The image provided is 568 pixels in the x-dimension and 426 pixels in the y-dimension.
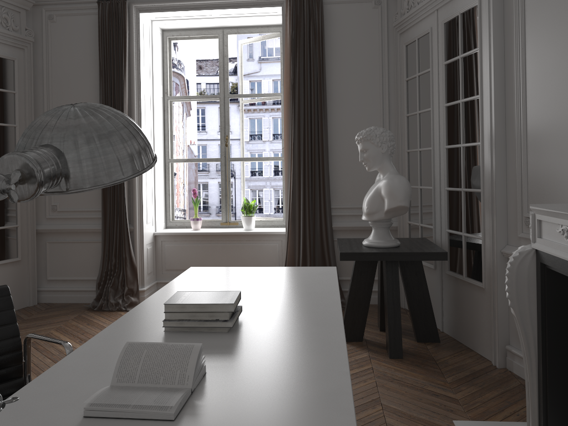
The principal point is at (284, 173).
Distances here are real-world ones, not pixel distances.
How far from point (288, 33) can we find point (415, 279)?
2639 mm

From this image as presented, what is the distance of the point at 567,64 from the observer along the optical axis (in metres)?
2.72

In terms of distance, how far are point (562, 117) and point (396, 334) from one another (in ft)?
5.90

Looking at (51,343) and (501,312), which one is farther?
(51,343)

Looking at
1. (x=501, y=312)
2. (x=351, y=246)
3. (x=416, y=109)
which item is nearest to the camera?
(x=501, y=312)

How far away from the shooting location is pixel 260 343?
1655 mm

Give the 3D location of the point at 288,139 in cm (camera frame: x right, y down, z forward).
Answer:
(4, -33, 485)

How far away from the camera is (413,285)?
377 cm

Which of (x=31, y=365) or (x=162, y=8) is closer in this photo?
(x=31, y=365)

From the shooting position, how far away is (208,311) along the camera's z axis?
1.78 metres

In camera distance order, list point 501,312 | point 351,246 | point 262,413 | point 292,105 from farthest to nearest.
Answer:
point 292,105 > point 351,246 > point 501,312 > point 262,413

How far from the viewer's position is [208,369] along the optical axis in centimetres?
145

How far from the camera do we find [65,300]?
16.8ft

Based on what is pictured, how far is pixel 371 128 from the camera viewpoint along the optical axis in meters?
3.74

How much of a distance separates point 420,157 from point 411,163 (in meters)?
0.18

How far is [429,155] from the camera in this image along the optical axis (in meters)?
4.18

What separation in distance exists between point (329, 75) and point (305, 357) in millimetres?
3760

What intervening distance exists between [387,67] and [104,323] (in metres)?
3.59

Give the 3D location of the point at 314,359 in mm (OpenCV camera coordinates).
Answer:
(93, 573, 1509)

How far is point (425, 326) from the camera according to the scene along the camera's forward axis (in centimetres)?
376

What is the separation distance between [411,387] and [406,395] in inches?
4.7

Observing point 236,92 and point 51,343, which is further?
point 236,92

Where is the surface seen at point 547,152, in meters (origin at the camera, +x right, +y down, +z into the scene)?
(1.55, -0.12, 2.89)
